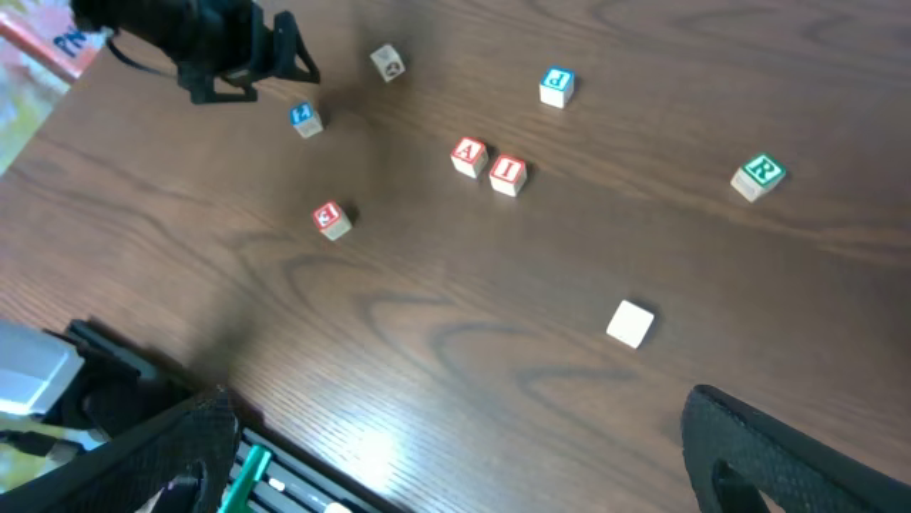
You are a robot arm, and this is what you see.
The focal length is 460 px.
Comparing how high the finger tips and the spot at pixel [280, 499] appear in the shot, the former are higher.
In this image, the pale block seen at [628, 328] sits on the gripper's right.
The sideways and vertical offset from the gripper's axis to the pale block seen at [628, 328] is 16cm right and 16cm down.
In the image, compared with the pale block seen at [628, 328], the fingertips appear lower.
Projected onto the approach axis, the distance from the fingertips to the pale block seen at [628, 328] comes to 28cm.
